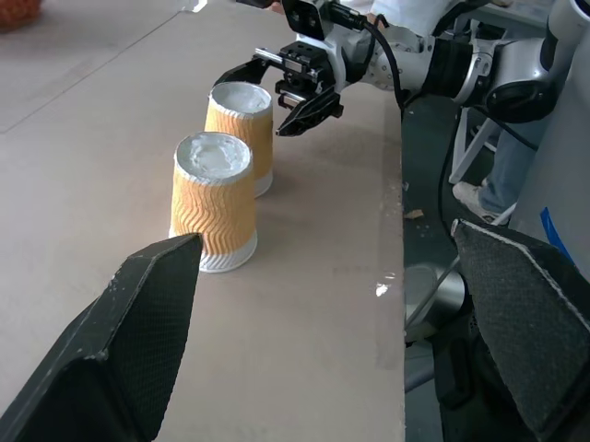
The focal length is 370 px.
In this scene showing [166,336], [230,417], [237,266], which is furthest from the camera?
[237,266]

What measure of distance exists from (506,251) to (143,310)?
7.5cm

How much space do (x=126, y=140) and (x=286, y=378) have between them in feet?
0.888

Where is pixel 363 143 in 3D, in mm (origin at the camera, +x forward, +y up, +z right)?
(419, 89, 78)

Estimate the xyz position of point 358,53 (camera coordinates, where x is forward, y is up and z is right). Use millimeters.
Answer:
(352, 162, 60)

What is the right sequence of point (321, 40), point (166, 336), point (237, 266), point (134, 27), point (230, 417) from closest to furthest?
point (166, 336) → point (230, 417) → point (237, 266) → point (321, 40) → point (134, 27)

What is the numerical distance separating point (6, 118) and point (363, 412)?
0.408 metres

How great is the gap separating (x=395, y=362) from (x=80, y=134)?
34.5 centimetres

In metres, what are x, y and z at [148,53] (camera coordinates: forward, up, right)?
(0.473, 0.219, -0.193)

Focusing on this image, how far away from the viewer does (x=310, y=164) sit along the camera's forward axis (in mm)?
376

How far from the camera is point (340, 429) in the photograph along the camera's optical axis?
0.209 metres

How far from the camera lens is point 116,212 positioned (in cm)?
29.1

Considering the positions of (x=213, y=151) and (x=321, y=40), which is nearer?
(x=213, y=151)

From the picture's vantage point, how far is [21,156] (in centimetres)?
31.7

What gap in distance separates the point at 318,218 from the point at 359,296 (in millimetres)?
82

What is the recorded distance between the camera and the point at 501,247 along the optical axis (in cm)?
8.0

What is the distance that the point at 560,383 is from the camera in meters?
0.062

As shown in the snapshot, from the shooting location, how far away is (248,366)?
0.226m

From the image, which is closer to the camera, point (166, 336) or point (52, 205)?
point (166, 336)

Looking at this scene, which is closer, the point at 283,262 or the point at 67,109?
the point at 283,262

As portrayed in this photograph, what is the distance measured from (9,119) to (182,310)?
1.255 ft

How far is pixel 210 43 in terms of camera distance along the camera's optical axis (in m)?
0.521

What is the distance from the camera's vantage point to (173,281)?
0.080 meters
